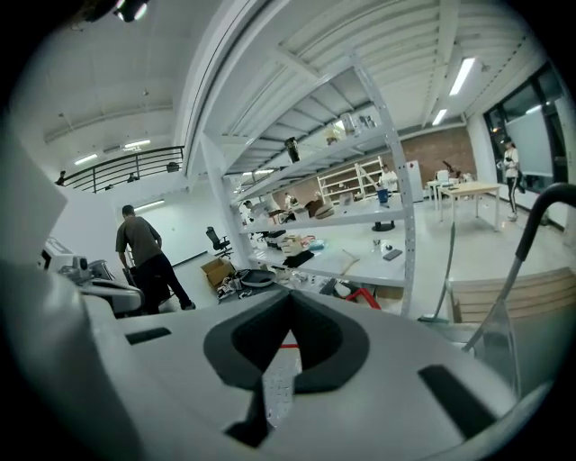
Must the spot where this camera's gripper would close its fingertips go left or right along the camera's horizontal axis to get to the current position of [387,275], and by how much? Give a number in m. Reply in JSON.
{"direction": "right", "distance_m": 0.623}

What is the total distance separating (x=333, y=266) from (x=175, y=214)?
222.36 inches

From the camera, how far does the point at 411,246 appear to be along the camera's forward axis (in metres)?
0.567

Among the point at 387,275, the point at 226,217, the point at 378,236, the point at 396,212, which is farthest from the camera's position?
the point at 378,236

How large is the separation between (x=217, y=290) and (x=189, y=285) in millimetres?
1065

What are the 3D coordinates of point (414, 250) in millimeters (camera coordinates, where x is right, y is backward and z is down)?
(651, -563, 127)

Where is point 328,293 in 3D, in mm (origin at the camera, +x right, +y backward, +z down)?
(388, -1291, 694)

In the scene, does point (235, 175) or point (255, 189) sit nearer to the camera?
point (255, 189)

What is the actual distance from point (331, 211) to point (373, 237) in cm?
221.5

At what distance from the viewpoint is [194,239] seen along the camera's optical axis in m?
4.655

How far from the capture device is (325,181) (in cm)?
628.4

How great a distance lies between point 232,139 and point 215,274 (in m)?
2.601

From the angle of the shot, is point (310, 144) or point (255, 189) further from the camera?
point (310, 144)

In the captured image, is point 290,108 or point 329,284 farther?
point 329,284

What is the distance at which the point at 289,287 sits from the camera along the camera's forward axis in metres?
1.532

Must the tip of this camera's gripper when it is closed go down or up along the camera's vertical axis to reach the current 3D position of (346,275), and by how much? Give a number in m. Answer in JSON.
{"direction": "down", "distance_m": 0.299}

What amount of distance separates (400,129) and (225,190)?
5.600 metres

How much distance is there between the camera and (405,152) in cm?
358.2

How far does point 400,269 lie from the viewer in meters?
0.727

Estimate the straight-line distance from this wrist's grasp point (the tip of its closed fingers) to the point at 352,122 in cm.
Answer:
86.4

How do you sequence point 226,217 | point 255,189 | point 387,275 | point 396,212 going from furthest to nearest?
1. point 226,217
2. point 255,189
3. point 387,275
4. point 396,212

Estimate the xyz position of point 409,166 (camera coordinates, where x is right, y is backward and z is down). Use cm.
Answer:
(404.3, -353.3, -206.5)

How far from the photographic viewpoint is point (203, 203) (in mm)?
4906

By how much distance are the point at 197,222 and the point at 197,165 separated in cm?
283.3

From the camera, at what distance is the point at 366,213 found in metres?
0.703

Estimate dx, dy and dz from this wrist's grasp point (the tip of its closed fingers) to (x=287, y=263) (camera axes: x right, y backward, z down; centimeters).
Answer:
(-2.1, -122.6, 31.4)

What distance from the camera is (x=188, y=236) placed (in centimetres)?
450.0
